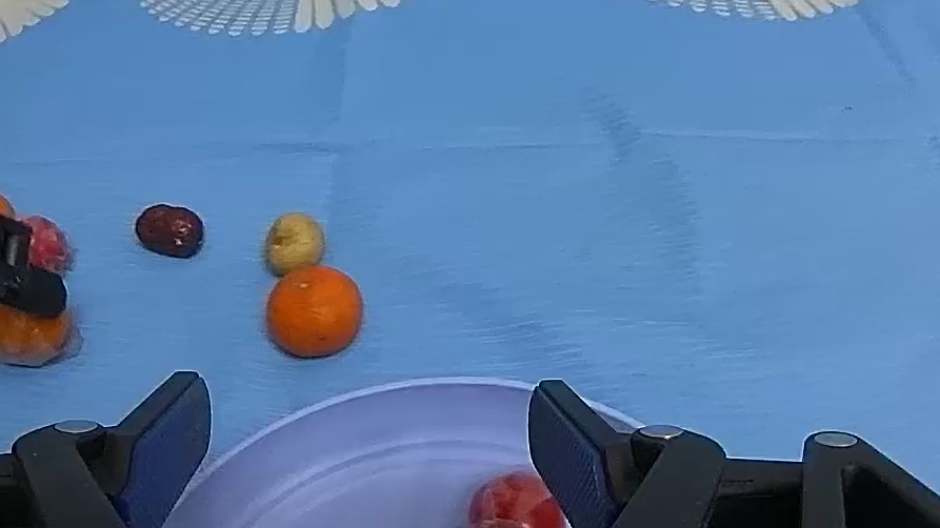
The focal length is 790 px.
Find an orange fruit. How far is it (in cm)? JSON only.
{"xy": [315, 311], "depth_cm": 29.3}
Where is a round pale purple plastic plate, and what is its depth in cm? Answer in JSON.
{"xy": [338, 506], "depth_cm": 24.8}
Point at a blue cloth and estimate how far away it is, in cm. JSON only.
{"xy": [923, 221], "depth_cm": 30.0}
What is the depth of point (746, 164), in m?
0.341
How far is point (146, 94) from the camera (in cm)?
44.3
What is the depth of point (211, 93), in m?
0.435
